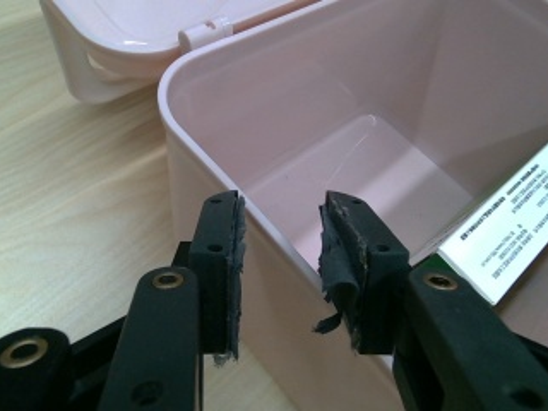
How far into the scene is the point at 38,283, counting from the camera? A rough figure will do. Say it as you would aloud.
one hundred ninety-six millimetres
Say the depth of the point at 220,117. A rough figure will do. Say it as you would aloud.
one hundred seventy-two millimetres
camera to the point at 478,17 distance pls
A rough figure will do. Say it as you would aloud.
two hundred twenty-five millimetres
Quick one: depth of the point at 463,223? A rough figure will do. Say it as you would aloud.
one hundred fifty-six millimetres
